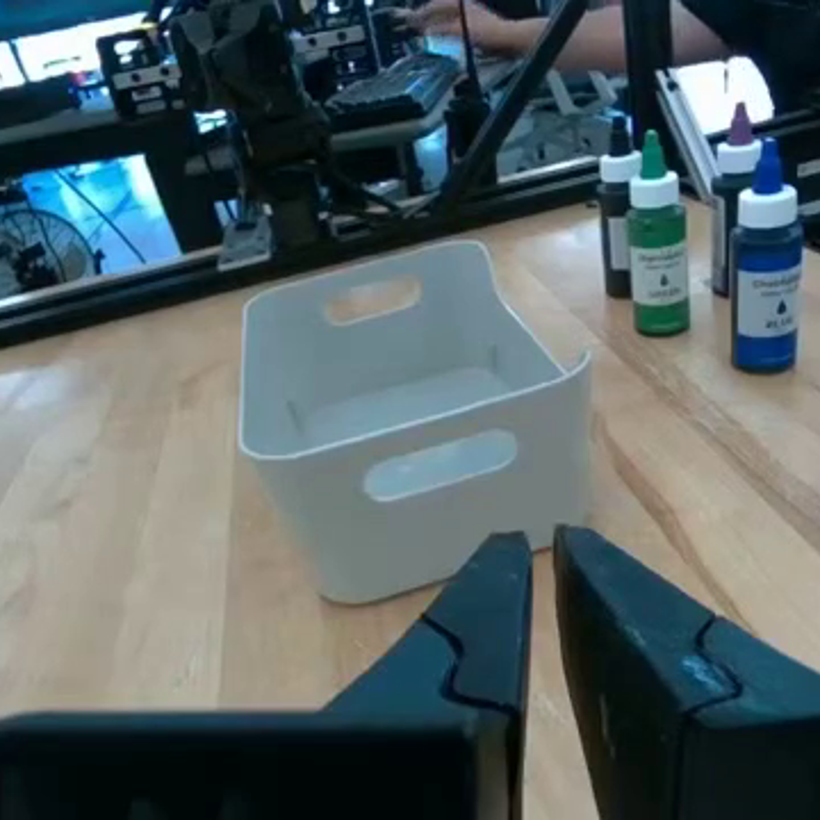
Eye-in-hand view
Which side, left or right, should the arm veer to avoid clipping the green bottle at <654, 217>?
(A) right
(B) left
B
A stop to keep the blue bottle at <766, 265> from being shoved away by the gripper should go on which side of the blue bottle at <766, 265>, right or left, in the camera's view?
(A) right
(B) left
A
